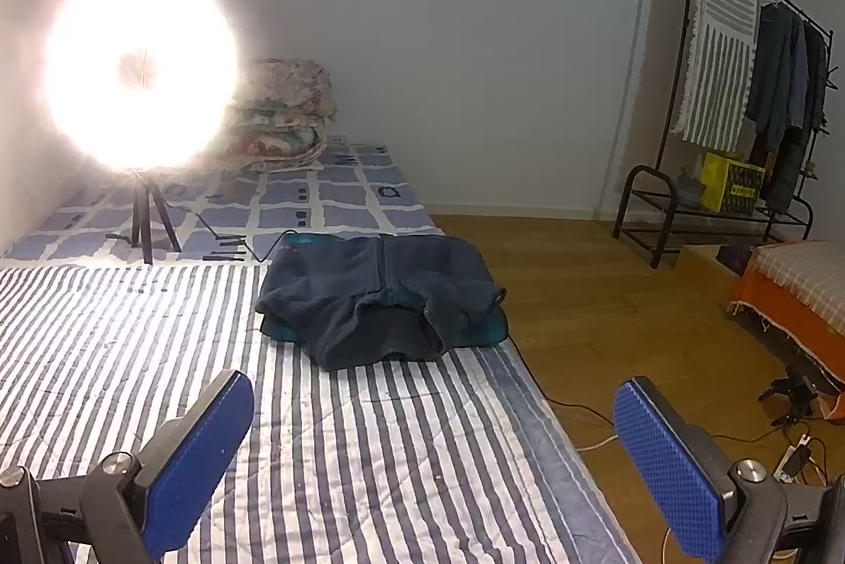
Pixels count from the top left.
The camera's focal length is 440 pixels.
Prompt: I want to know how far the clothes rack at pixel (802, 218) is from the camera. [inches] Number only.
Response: 83.7

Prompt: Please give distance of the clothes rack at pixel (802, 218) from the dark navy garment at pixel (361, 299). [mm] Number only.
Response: 3051

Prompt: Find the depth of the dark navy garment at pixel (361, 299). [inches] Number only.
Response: 20.8

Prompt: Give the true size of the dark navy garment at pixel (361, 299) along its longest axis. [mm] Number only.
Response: 312

